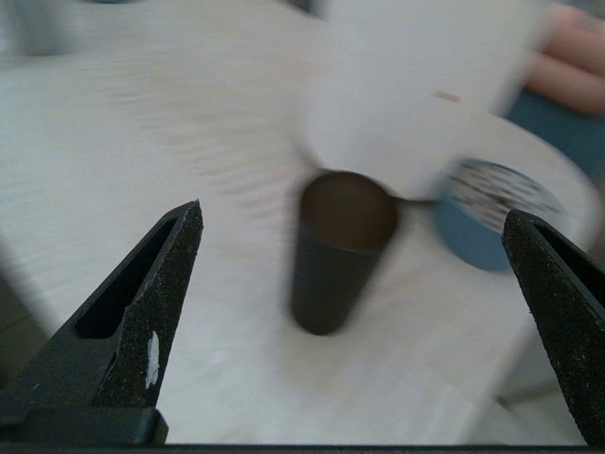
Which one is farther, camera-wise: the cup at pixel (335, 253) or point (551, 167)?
Point (551, 167) is further away.
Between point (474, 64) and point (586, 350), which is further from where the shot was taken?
Point (474, 64) is the farther one.
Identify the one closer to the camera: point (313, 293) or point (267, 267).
Should be point (313, 293).
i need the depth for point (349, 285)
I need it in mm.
281 mm, roughly.
